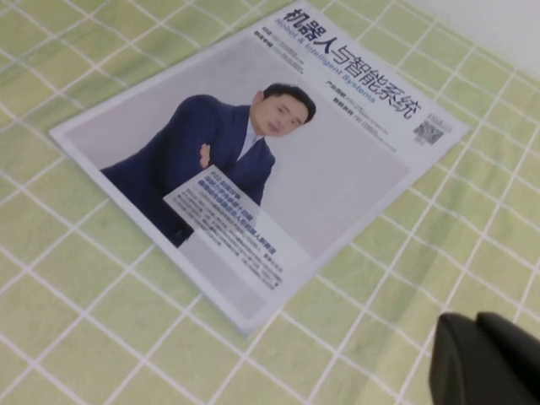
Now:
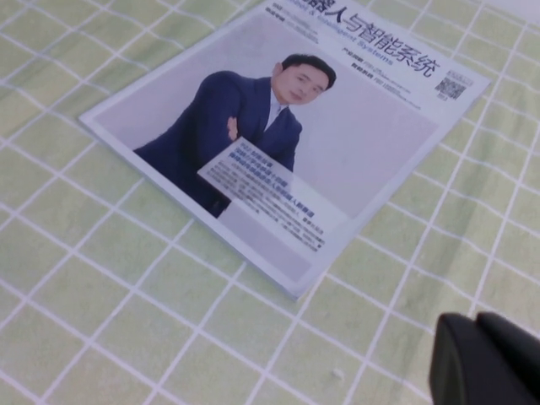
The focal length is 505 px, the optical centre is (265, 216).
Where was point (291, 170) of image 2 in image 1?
[258, 204]
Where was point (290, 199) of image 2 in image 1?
[254, 234]
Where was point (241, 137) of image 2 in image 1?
[213, 166]
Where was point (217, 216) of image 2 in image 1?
[177, 245]
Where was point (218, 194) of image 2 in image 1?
[182, 223]
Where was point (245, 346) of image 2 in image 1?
[188, 381]
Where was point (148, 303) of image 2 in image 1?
[96, 329]
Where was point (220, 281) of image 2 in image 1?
[173, 311]
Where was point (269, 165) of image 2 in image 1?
[237, 197]
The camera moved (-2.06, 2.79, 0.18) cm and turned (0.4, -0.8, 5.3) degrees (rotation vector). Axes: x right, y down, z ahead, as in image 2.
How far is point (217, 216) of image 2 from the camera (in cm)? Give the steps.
In image 1: (177, 245)
Lens distortion: small
Corrected for the turn = (177, 245) rotated by (-0.4, 0.8, -5.3) degrees = (187, 256)
Shift in y = 256 − 216 = 40 px
Pixels from centre = 256 − 216 = 40 px
Depth = (focal length × move down − pixels from centre × move ahead) / shift = (505 × 2.79 − 40 × 0.18) / 40 = (1408.95 − 7.2) / 40 = 1401.75 / 40 = 35.0 cm
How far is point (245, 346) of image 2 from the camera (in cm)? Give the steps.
In image 1: (188, 381)
Lens distortion: small
Corrected for the turn = (188, 381) rotated by (-0.4, 0.8, -5.3) degrees = (211, 391)
Shift in y = 391 − 346 = 45 px
Pixels from centre = 391 − 216 = 175 px
Depth = (focal length × move down − pixels from centre × move ahead) / shift = (505 × 2.79 − 175 × 0.18) / 45 = (1408.95 − 31.5) / 45 = 1377.45 / 45 = 30.6 cm
